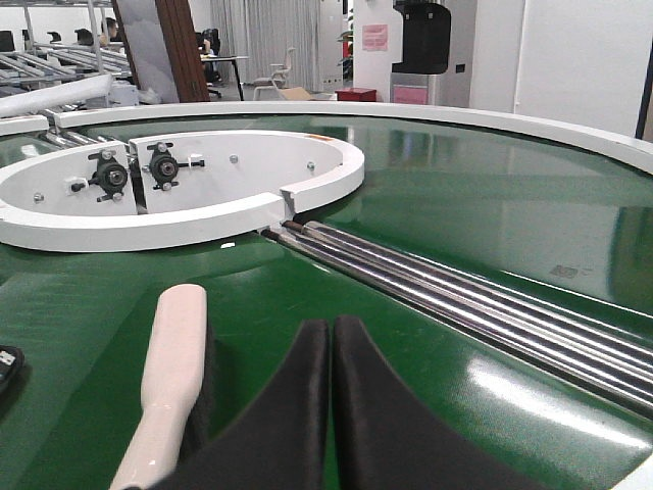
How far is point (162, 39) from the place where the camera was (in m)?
1.95

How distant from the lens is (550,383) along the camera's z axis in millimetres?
373

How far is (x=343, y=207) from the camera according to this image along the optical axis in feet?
2.55

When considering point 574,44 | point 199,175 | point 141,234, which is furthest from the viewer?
point 574,44

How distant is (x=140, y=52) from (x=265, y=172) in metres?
1.37

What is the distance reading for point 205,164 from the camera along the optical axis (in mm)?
1137

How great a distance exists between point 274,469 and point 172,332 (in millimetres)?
309

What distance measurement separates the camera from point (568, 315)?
1.536ft

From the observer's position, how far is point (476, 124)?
137.1 centimetres

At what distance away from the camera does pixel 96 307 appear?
0.50m

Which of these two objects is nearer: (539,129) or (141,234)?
(141,234)

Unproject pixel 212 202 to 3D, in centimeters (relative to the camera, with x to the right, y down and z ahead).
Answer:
(-26.3, -5.8, 116.1)

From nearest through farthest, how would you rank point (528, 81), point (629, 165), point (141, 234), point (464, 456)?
point (464, 456), point (141, 234), point (629, 165), point (528, 81)

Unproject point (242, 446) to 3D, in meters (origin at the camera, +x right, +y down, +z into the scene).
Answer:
(-0.011, 0.029, 0.068)

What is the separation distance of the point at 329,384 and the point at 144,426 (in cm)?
19.0

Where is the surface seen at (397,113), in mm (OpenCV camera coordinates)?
(213, -346, 1531)

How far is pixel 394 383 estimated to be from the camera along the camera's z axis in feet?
0.28

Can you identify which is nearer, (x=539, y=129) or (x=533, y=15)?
(x=539, y=129)

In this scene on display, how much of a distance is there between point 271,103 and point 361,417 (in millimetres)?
1681

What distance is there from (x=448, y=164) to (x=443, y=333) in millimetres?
614

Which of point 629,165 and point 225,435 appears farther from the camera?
point 629,165

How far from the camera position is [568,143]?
3.709 feet

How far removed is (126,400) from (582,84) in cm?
342.2
